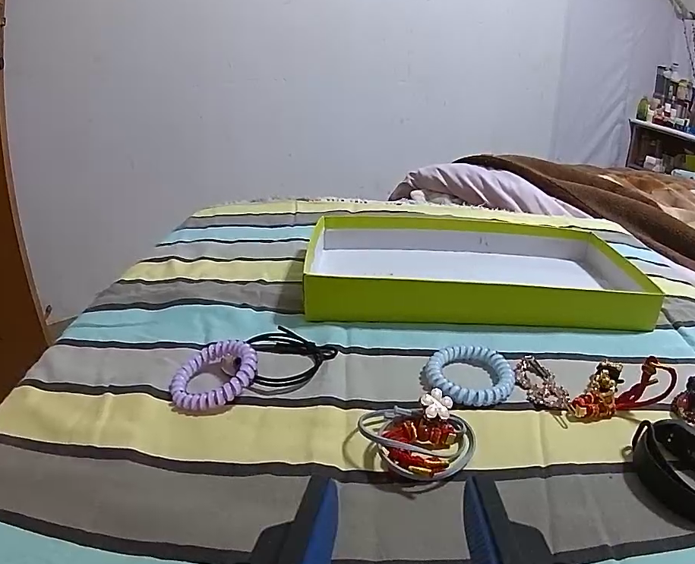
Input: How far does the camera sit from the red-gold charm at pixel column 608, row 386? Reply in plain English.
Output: The camera is separated from the red-gold charm at pixel column 608, row 386 by 247 millimeters.
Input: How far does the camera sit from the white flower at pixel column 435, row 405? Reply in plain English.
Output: The camera is separated from the white flower at pixel column 435, row 405 by 220 millimeters.
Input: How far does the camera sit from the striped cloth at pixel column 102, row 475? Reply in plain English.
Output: The camera is separated from the striped cloth at pixel column 102, row 475 by 190 millimeters.
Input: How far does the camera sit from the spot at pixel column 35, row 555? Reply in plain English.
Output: The camera is separated from the spot at pixel column 35, row 555 by 142 millimeters.
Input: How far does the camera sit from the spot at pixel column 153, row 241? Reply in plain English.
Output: The camera is separated from the spot at pixel column 153, row 241 by 1334 millimeters.
